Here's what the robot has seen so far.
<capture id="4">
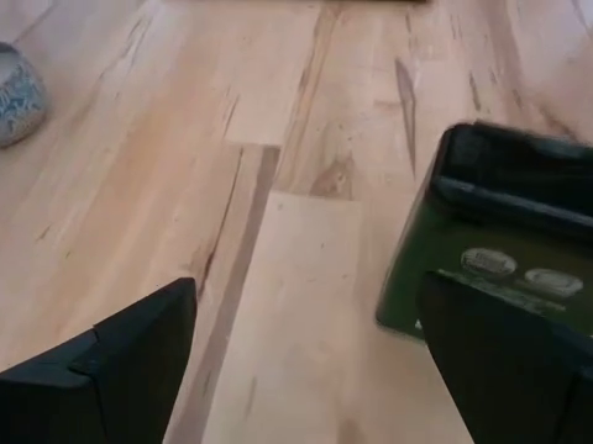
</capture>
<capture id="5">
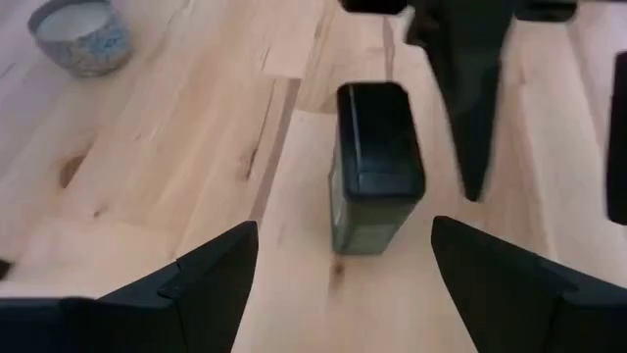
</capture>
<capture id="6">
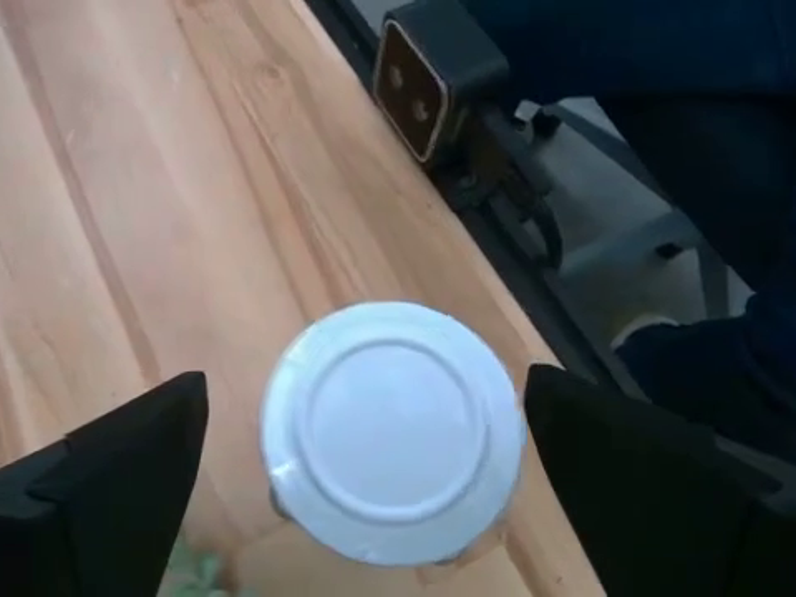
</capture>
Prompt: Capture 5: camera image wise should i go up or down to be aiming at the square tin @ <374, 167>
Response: Up.

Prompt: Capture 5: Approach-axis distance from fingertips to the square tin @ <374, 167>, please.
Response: 17 mm.

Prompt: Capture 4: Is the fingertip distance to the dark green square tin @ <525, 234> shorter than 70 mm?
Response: Yes.

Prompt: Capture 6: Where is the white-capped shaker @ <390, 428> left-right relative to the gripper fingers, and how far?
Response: 2 mm to the right.

